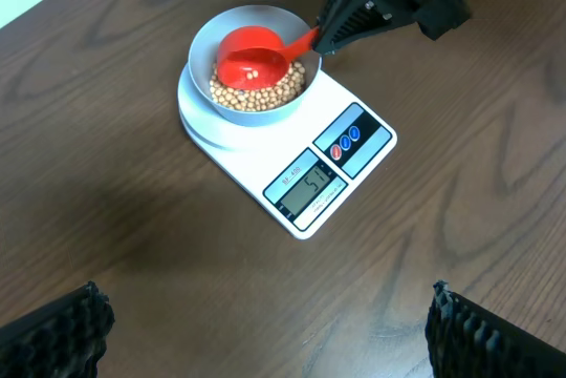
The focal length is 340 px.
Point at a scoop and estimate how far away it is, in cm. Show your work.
Pixel: (253, 53)
Edge pixels: (267, 27), (267, 86)
Span in pixels = 86 - 27 = 59 px
Real span ~ 5.2 cm
Distance from the camera = focal length * real span / span in pixels = 340 * 5.2 / 59 = 30.0 cm
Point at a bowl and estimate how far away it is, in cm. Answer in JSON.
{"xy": [234, 19], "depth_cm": 32.9}
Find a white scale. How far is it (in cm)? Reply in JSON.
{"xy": [300, 162], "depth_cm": 33.9}
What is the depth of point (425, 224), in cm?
33.7
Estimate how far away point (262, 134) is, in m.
0.33
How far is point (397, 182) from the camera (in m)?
0.35
